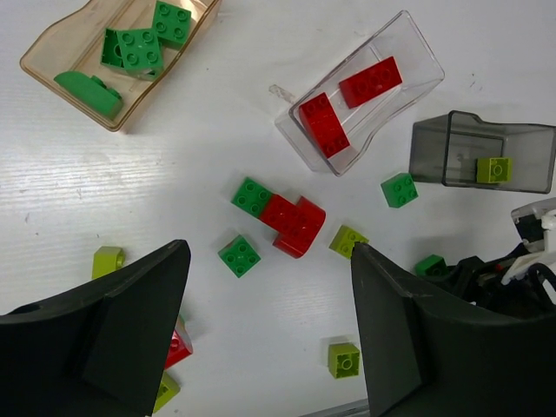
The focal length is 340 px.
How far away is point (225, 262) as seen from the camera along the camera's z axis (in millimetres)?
351

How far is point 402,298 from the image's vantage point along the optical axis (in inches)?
3.28

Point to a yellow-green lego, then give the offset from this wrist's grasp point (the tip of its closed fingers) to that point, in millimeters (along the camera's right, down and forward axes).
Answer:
(493,169), offset (280, -70, 281)

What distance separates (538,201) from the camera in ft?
0.950

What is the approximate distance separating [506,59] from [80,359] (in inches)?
22.00

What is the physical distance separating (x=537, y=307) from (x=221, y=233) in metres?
0.305

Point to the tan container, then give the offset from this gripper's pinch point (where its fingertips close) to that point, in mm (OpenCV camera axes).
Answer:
(69, 48), offset (-183, -165, 158)

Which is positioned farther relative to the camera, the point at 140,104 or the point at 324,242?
the point at 324,242

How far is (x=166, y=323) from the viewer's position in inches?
4.87

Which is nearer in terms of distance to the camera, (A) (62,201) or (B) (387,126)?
(A) (62,201)

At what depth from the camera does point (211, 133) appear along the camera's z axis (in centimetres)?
35.2

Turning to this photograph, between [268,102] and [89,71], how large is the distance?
174mm

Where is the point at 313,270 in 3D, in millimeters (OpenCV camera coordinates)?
(41, 69, 400)

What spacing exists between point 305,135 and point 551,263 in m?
0.256

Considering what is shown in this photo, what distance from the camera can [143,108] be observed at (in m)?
0.331

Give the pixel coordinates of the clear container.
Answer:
(408, 52)

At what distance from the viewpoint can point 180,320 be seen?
0.351m

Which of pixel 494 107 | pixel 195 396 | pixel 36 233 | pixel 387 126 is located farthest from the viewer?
pixel 494 107

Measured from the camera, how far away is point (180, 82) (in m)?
0.338

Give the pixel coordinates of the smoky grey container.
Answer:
(452, 148)

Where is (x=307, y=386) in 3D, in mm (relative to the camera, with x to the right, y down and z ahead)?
(36, 214, 416)
